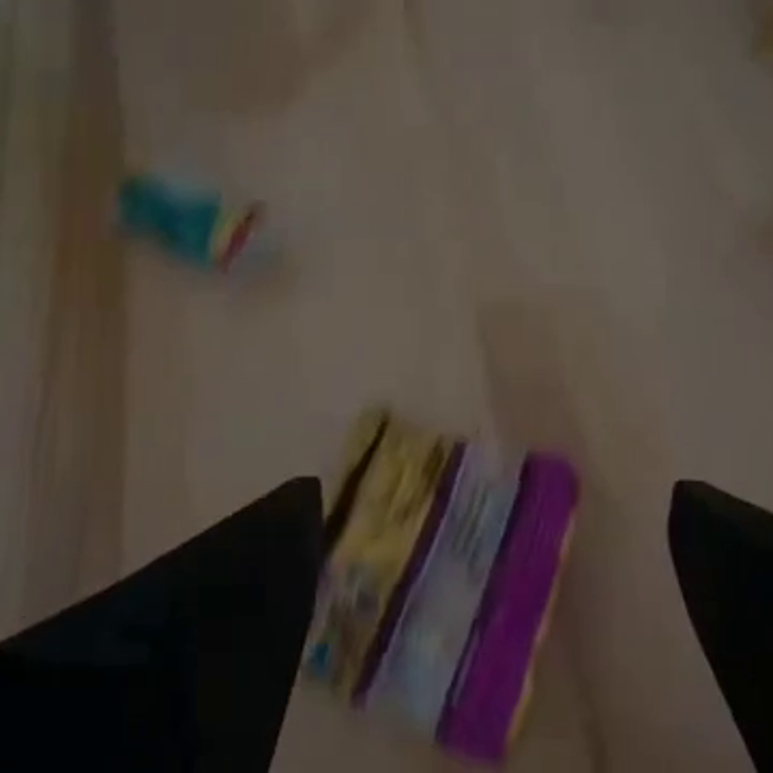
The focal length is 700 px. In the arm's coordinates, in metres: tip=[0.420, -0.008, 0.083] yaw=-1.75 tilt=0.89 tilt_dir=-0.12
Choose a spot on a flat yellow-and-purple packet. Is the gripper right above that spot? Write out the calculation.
Flat yellow-and-purple packet: at (447, 591)
Spot straight below the gripper: (506, 626)
Offset right in the picture ~ -0.015 m
Offset up in the picture ~ 0.010 m
Picture right, in the arm's axes = (cos(yaw), sin(yaw)) = (cos(-1.75), sin(-1.75)) = (-0.178, -0.984)
Picture up, in the arm's axes = (-sin(yaw), cos(yaw)) = (0.984, -0.178)
Move = offset right * picture right + offset up * picture up = -0.015 * (-0.178, -0.984) + 0.010 * (0.984, -0.178) = (0.013, 0.013) m
Goal = tip + move = (0.420, -0.008) + (0.013, 0.013) = (0.433, 0.005) m
Length of the move = sqrt(0.013**2 + 0.013**2) = 0.018 m
Lined up (within 0.02 m)? 0.018 < 0.02, so yes
